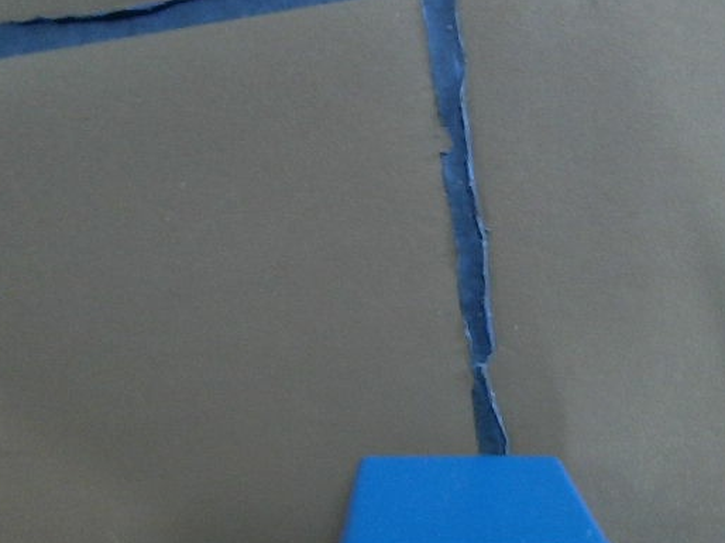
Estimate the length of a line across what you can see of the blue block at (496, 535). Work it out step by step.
Actual size ≈ 4.6 cm
Edge pixels: (344, 535), (602, 535)
Size in the image = 602 − 344 = 258 px
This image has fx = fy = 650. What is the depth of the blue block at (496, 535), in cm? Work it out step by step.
Depth = focal length × actual size ÷ size in the image = 650 × 4.6 ÷ 258 = 11.6 cm
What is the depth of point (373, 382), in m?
0.178
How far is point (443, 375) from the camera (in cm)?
17.6
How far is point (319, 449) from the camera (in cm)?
18.0
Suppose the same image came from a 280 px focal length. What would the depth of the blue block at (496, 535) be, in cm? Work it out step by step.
Depth = focal length × actual size ÷ size in the image = 280 × 4.6 ÷ 258 = 5.0 cm
